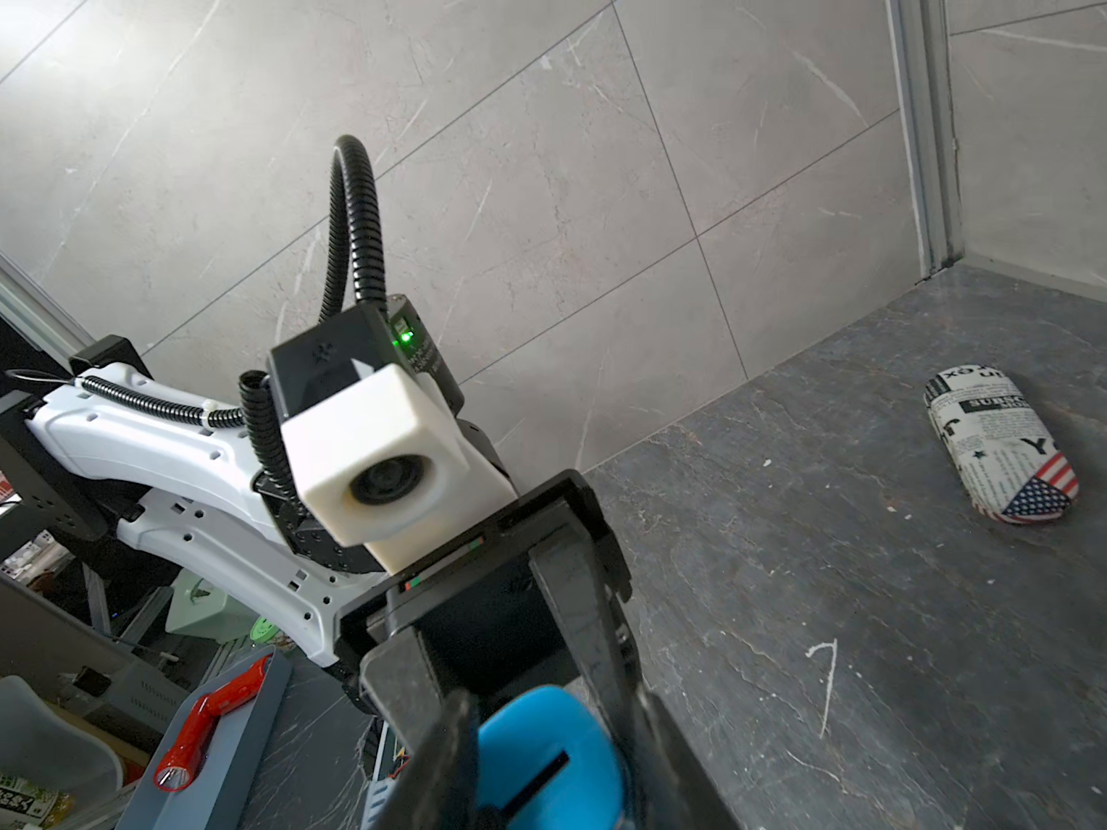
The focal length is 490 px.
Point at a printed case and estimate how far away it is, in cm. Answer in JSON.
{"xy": [997, 445], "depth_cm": 37.0}
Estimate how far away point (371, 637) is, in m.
0.171
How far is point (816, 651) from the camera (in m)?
0.369
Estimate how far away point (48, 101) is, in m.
0.495
